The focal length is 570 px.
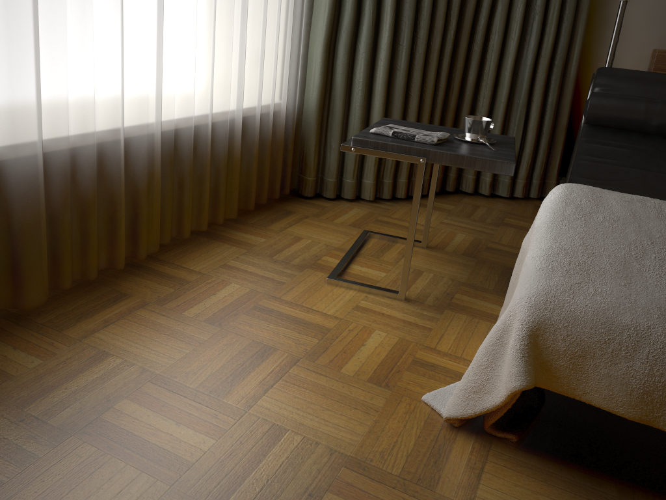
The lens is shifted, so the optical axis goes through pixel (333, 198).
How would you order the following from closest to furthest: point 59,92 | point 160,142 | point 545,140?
1. point 59,92
2. point 160,142
3. point 545,140

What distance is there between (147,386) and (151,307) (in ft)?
1.27

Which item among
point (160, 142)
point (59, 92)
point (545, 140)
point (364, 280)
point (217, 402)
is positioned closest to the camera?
point (217, 402)

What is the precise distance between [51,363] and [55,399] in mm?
147

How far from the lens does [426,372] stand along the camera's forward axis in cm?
154

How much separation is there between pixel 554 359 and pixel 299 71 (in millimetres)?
1830

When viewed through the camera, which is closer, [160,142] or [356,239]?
[160,142]

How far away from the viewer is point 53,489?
106cm

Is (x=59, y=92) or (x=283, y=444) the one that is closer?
(x=283, y=444)

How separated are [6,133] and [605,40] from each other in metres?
3.07

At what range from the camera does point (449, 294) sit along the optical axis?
201cm

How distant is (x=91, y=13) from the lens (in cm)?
155

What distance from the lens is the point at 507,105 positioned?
3164 millimetres

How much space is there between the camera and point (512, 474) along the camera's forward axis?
47.7 inches

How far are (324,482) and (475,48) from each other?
2.41m

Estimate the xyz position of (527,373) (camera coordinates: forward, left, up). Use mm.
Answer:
(1163, -393, -354)

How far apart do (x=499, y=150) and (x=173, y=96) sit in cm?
111

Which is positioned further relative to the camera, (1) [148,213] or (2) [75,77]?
(1) [148,213]

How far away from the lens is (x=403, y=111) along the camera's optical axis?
9.45ft

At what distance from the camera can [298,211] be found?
2.71 metres

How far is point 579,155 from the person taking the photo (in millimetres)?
2252

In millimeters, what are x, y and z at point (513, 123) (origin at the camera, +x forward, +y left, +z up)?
(3162, -993, 412)

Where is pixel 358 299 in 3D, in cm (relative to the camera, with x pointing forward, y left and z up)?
(190, -9, -34)
